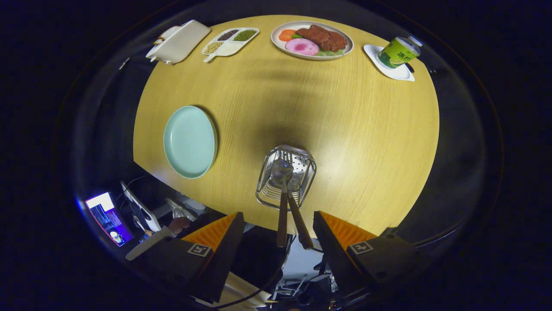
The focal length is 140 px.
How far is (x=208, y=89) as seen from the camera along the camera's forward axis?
0.287 metres

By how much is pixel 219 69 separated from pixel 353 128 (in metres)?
0.370

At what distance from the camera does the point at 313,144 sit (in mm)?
277

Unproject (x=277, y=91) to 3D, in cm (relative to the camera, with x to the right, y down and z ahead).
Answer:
(-0.6, -16.8, 26.6)

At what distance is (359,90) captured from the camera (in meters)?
0.233

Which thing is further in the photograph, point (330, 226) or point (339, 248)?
point (330, 226)

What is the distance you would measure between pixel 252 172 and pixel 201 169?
14.4 centimetres

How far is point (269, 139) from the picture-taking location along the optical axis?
29.1 centimetres

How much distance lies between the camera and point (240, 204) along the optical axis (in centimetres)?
34.2

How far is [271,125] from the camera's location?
28.4 cm

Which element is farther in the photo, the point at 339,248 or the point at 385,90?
the point at 385,90

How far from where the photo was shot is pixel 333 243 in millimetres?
81

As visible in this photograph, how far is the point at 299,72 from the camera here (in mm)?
247

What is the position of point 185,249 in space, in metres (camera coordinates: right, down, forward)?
(-0.059, 0.064, 0.056)

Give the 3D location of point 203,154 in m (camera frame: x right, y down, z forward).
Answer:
(-0.194, -0.019, 0.322)

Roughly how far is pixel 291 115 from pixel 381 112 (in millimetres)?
204

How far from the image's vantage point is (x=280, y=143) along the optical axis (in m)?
0.289

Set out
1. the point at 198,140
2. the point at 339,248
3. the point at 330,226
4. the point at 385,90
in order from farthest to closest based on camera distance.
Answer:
1. the point at 198,140
2. the point at 385,90
3. the point at 330,226
4. the point at 339,248

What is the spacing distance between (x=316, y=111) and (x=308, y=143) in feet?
0.249

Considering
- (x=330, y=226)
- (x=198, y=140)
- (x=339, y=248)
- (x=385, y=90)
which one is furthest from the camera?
(x=198, y=140)

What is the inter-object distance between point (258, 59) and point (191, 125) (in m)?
0.257

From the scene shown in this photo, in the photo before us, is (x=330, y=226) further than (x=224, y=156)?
No

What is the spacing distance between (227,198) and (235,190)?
0.133 ft
